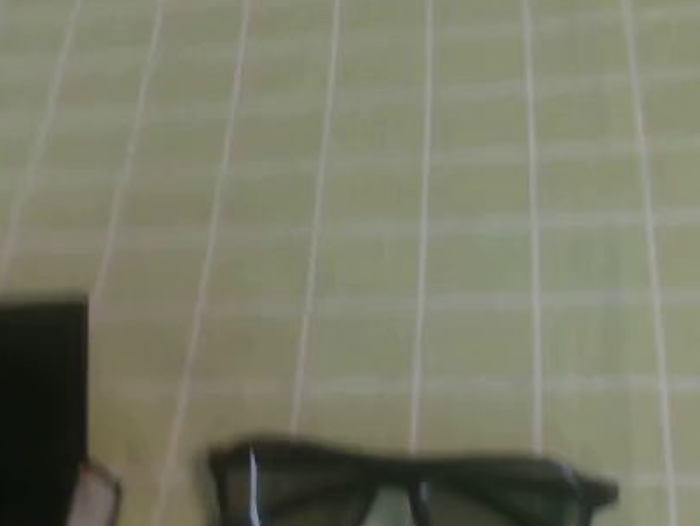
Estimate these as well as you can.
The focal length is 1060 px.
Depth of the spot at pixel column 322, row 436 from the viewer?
422 millimeters

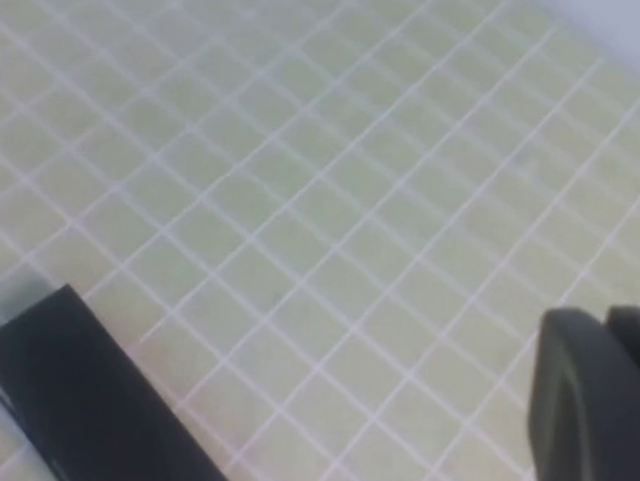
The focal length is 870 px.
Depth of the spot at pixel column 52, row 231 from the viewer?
606 millimeters

